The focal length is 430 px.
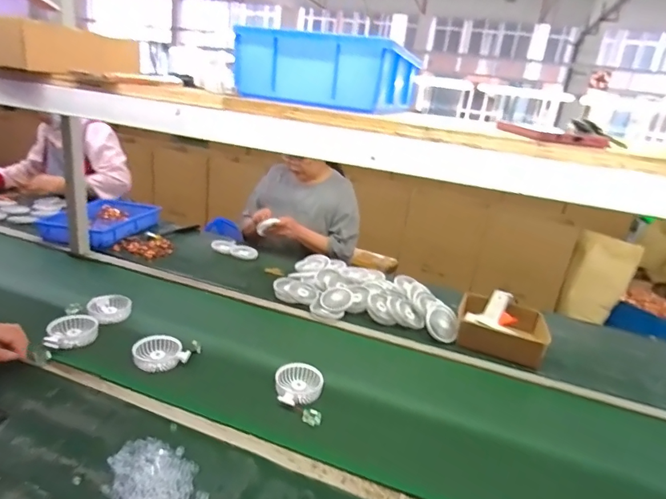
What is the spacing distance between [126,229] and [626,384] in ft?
4.848

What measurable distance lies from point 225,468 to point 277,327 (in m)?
0.408

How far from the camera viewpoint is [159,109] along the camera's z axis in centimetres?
59.2

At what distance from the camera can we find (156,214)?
5.173ft

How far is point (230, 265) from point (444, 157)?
102.6cm

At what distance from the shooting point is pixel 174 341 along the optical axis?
2.796 ft

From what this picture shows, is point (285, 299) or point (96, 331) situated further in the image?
point (285, 299)

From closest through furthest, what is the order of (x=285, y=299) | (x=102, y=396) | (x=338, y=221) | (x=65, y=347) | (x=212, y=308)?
1. (x=102, y=396)
2. (x=65, y=347)
3. (x=212, y=308)
4. (x=285, y=299)
5. (x=338, y=221)

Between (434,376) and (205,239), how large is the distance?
95.2 cm

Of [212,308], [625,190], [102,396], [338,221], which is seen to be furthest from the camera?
[338,221]

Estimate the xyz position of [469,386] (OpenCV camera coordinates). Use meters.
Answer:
(0.300, 0.301, 0.945)

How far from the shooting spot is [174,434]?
683 mm

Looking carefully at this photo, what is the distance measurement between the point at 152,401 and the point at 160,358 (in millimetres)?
97

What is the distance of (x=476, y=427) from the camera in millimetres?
924

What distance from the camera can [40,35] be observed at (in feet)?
1.961

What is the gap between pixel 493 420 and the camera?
91.5 cm

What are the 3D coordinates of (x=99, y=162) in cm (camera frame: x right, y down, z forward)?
(-94.6, -35.1, 169.6)

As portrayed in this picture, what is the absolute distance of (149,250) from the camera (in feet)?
4.402

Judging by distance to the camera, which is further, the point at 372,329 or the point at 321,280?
the point at 321,280

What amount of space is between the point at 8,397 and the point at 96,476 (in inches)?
9.56

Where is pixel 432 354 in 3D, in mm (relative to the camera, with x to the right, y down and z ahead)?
(226, 238, 976)

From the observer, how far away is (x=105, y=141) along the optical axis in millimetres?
1662

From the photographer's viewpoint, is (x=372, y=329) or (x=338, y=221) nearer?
(x=372, y=329)
